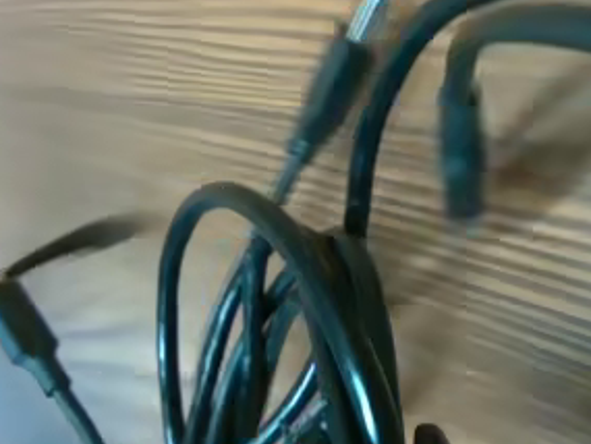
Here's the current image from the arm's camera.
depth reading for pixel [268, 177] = 8.4 inches
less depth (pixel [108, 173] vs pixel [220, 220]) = Pixel [220, 220]
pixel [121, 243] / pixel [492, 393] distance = 7.2 inches
